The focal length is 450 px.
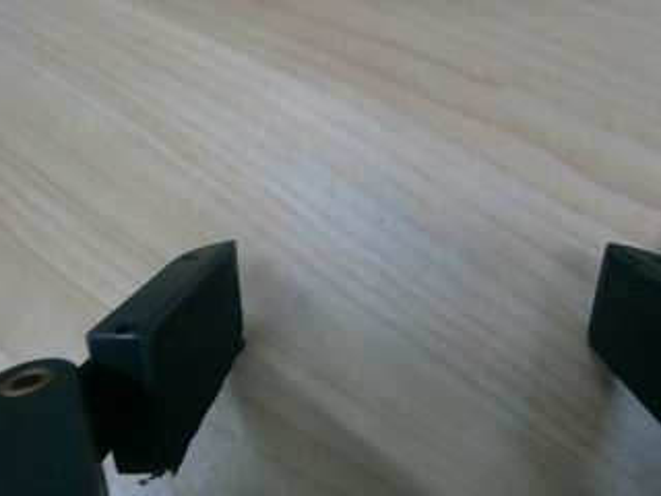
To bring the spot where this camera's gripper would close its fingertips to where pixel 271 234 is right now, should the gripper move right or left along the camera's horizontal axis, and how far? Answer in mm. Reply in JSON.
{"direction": "left", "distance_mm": 34}

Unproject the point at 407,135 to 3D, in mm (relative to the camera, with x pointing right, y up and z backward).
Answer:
(23, 33, -129)

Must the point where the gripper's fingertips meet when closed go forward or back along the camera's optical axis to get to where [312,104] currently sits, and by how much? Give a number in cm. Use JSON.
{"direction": "forward", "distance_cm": 2.7}

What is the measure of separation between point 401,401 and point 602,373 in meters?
0.044

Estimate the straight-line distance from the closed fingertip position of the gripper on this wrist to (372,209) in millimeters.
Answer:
19

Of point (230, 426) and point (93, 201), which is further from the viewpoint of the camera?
point (93, 201)

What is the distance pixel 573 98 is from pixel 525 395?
92 mm

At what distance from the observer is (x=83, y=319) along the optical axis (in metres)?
0.111

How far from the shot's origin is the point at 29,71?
157 millimetres

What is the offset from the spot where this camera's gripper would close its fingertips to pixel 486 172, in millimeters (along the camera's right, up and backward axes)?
(24, 27, -9)

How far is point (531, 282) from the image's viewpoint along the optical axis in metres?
0.104

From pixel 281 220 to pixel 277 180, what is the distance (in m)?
0.013

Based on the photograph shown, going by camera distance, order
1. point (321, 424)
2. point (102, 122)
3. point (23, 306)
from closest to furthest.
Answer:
point (321, 424)
point (23, 306)
point (102, 122)

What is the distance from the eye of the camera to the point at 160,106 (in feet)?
0.471

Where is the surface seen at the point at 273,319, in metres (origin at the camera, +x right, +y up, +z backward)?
(-0.013, -0.017, -0.106)

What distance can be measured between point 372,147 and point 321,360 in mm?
62

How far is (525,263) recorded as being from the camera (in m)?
0.106

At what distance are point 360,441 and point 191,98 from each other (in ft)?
0.368

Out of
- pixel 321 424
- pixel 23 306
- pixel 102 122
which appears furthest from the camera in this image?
pixel 102 122

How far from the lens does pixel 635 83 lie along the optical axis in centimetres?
13.1

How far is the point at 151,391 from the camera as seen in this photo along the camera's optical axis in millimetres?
63

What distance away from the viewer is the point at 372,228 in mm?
115

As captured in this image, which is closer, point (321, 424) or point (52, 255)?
point (321, 424)

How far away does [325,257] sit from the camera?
11.3 centimetres

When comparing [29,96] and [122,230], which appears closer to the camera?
[122,230]

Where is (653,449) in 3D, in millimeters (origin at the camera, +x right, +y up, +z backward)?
(65, -41, -85)

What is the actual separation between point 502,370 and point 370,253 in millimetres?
41
